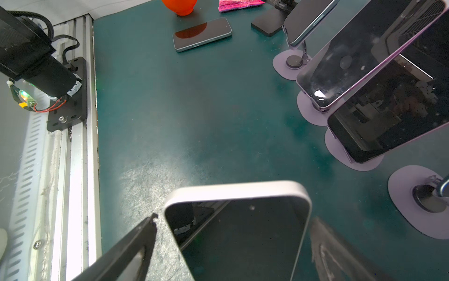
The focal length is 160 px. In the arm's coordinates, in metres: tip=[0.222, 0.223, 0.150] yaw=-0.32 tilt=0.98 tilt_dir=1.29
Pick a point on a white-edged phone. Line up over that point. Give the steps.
White-edged phone: at (242, 233)
Where the gripper would land: (230, 225)
Offset right in the picture ≈ 0.007 m
Offset up in the picture ≈ -0.003 m
Picture right, in the arm's axes = (cos(yaw), sin(yaw)) = (cos(-0.32), sin(-0.32)) = (0.949, -0.315)
Picture up, in the arm's axes = (-sin(yaw), cos(yaw)) = (0.315, 0.949)
Move = offset right × picture right + offset up × picture up = 0.007 × (0.949, -0.315) + (-0.003) × (0.315, 0.949) = (0.006, -0.005) m
Target = tip + move = (0.222, 0.223) + (0.006, -0.005) = (0.228, 0.218) m
Distance to move = √(0.006² + (-0.005)²) = 0.008 m
Lined up before the move (within 0.02 m)? 0.008 < 0.02, so yes
